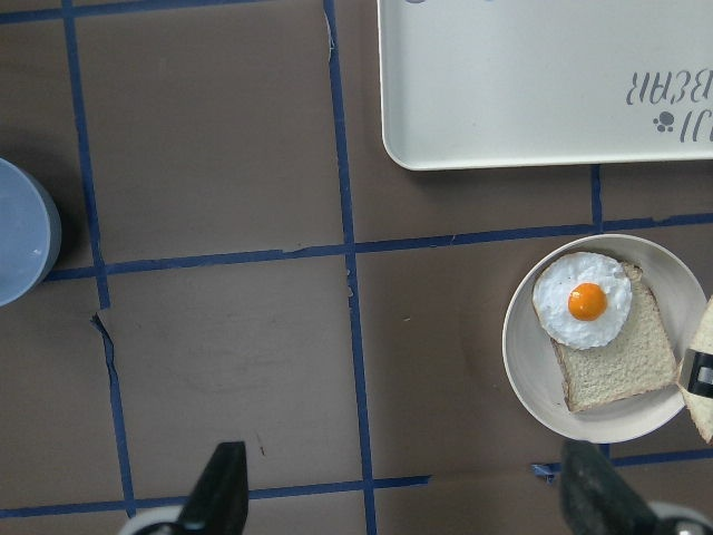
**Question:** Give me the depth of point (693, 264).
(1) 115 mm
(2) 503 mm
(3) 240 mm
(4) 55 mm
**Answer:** (2) 503 mm

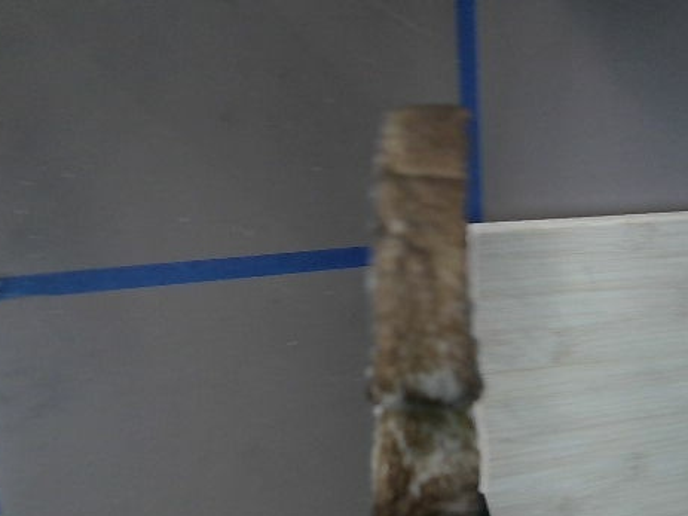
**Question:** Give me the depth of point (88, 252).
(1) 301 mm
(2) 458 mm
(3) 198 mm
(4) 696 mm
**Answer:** (1) 301 mm

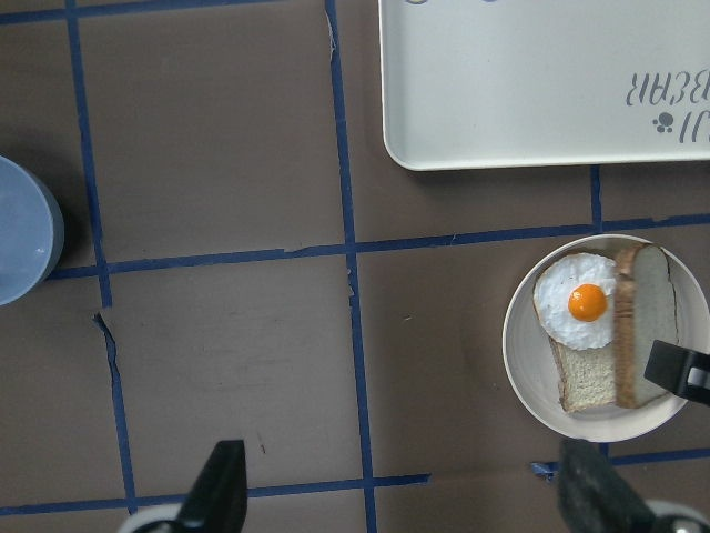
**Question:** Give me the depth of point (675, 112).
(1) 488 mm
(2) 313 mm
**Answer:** (1) 488 mm

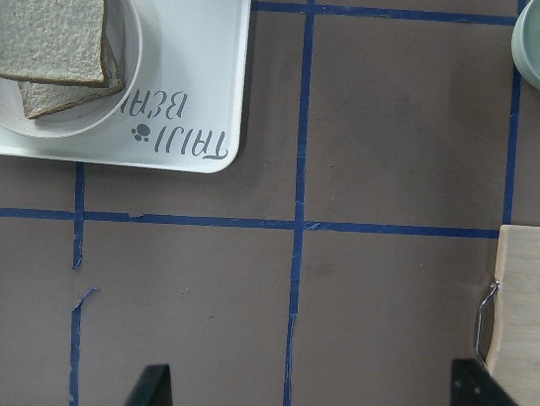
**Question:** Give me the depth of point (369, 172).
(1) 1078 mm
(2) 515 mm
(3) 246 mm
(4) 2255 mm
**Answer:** (2) 515 mm

